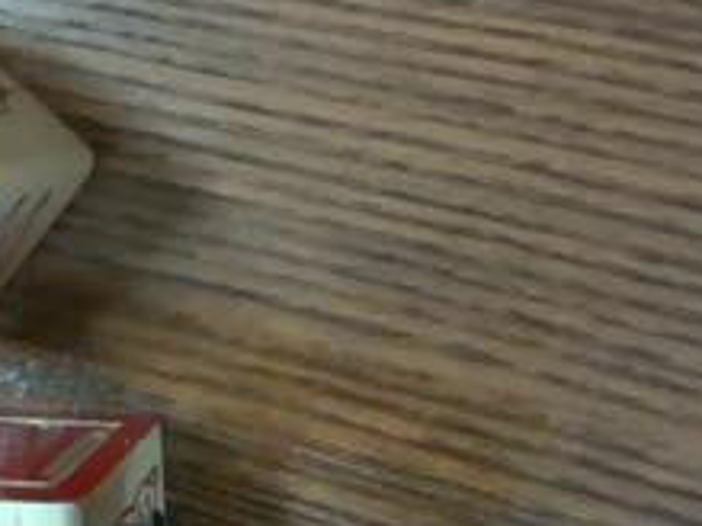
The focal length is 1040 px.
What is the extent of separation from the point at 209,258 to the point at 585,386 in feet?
0.146

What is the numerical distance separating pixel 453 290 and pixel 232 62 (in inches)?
1.43

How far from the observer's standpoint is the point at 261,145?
121mm

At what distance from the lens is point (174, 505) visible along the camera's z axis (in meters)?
0.129

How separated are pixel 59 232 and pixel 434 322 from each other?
4.6 centimetres

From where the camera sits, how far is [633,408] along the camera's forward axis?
0.122m

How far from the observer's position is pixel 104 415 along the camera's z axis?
0.127 meters

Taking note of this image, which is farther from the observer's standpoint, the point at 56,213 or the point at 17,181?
the point at 56,213

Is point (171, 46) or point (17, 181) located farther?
point (171, 46)

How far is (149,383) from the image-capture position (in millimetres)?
127

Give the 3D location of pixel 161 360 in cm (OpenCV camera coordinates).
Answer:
(-2.3, 1.2, 12.6)

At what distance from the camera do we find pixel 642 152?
11.8cm

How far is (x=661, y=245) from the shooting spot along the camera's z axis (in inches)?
4.70

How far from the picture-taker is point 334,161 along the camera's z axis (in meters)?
0.121

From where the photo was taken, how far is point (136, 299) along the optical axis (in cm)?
12.5

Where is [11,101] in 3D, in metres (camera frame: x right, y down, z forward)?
(-0.039, -0.018, 0.113)

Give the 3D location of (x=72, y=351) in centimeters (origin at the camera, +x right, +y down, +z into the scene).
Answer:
(-3.5, 1.1, 12.7)

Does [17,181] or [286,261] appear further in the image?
[286,261]

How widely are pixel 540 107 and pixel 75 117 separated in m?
0.054

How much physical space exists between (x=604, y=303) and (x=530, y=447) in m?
0.018
